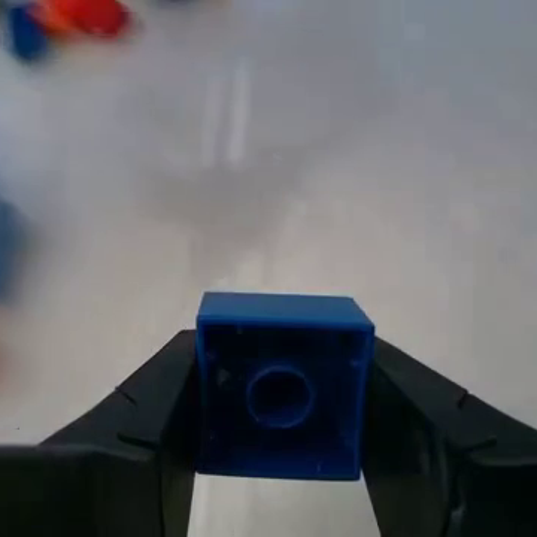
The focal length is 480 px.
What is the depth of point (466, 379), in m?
0.254
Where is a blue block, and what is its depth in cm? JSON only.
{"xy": [285, 343], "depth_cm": 8.4}
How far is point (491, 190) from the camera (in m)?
0.295
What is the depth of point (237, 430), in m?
0.088
